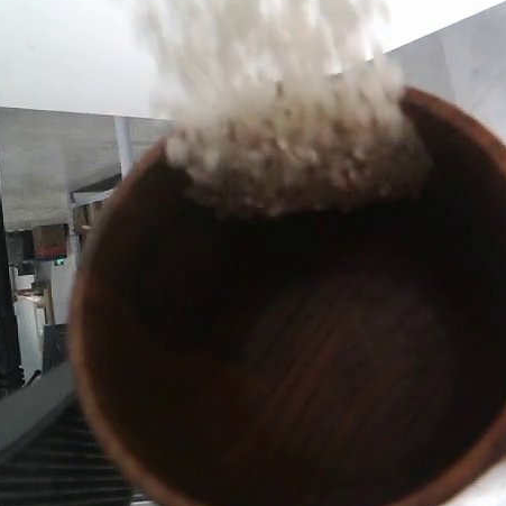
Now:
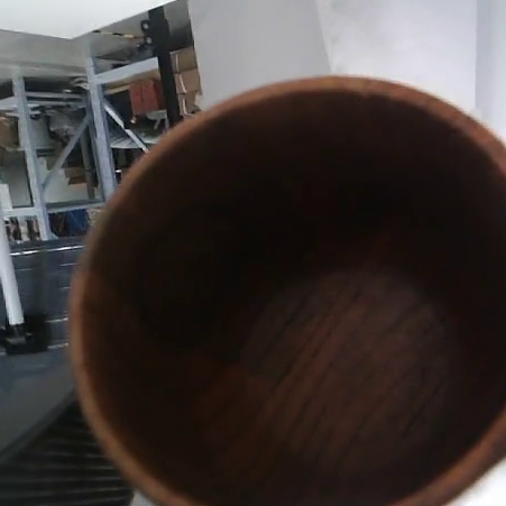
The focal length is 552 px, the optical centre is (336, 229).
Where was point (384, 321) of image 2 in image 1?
moved
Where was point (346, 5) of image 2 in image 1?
[484, 69]
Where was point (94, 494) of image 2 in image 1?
on the gripper
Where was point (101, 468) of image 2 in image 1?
on the gripper
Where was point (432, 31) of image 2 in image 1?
out of view
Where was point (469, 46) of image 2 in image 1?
out of view
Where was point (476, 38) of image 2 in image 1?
out of view
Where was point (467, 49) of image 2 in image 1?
out of view
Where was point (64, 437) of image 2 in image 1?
on the gripper
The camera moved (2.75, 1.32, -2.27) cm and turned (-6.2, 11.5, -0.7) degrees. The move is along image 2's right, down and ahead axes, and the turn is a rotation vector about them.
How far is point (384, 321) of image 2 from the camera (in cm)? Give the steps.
Match in image 1: it moved, so can't triangulate
Depth ≈ 12.3 cm
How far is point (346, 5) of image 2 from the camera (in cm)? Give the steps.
Match in image 1: (484, 69)
Lens distortion: small
With the camera's turn undone = (484, 69) rotated by (6.2, -11.5, 0.7) degrees = (375, 10)
Disparity in x = 375 - 346 = 29 px
Pixels from centre = 375 - 336 = 39 px
Depth = (focal length * move right - pixels from centre * move ahead) / disparity = (552 * 2.75 - 39 * (-2.27)) / 29 = (1518 - (-88.53)) / 29 = 1606.53 / 29 = 55.4 cm
